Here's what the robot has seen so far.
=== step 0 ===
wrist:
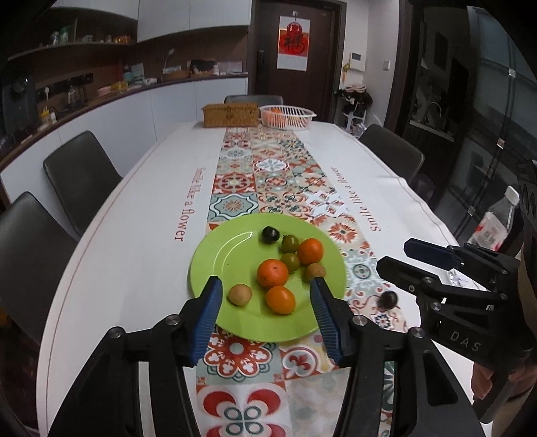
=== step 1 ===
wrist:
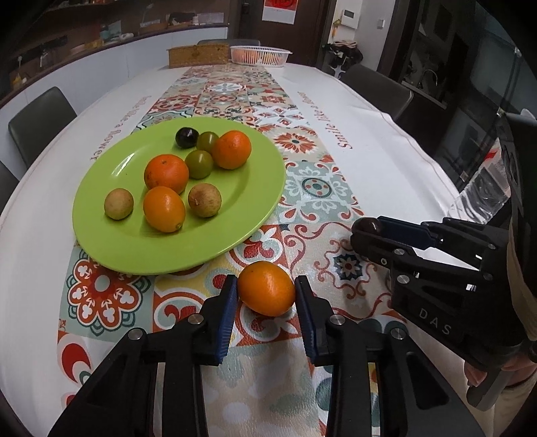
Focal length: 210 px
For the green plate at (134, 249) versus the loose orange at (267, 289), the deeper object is the green plate.
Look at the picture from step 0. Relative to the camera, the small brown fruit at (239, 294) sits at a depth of 0.24 m.
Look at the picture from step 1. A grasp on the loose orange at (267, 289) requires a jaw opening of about 0.03 m.
